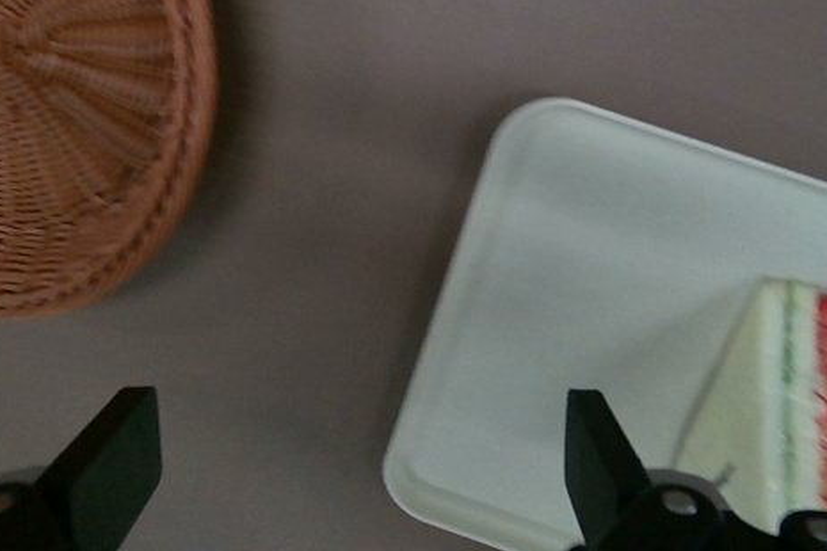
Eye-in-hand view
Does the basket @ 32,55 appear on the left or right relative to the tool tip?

left

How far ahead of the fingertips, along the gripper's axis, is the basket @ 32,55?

0.225m

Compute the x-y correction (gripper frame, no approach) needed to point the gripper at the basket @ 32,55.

left 0.195m, then up 0.082m

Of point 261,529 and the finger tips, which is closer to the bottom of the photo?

point 261,529

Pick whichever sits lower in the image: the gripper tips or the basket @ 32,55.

the gripper tips

